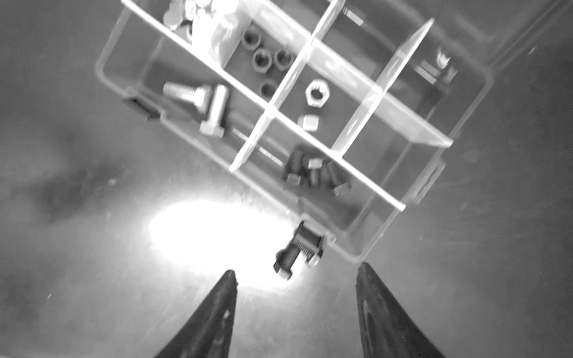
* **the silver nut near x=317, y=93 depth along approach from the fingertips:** 6.5 inches
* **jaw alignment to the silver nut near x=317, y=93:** right by 1.3 inches, up by 2.5 inches
